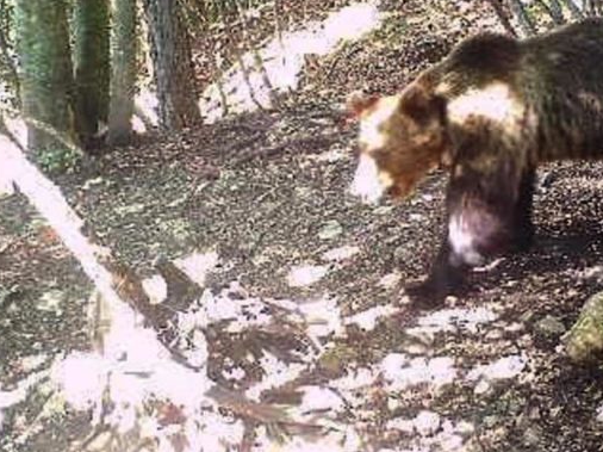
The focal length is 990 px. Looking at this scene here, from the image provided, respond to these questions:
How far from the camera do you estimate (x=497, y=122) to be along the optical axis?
5.75 metres

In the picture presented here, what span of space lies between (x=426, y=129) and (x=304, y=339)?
4.77ft

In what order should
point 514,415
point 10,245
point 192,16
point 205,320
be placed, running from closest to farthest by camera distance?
point 514,415 → point 205,320 → point 10,245 → point 192,16

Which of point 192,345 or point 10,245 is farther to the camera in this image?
point 10,245

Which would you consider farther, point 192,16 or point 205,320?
point 192,16

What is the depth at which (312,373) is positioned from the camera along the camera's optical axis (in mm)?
5594

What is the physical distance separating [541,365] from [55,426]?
2888mm

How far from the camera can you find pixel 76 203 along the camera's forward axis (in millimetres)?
8934

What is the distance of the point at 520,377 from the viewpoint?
199 inches

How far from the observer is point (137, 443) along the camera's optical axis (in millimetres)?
5425

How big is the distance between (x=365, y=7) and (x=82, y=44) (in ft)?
21.5

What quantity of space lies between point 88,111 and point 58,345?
431 cm

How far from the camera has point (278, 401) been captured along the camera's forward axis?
5393 millimetres

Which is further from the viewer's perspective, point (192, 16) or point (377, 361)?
point (192, 16)

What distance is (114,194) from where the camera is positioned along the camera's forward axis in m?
8.99

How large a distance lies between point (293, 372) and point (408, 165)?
1.48 m

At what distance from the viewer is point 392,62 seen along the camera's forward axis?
13.1 meters

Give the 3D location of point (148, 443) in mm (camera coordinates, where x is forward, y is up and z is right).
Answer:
(5362, -1183, -835)

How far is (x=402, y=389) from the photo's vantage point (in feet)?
17.4

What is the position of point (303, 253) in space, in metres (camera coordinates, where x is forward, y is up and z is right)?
(7.10, -0.20, 0.01)

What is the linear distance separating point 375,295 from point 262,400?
121 cm

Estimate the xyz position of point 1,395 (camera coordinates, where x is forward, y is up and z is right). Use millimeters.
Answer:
(6297, -1080, -1912)

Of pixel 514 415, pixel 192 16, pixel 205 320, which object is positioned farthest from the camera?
pixel 192 16
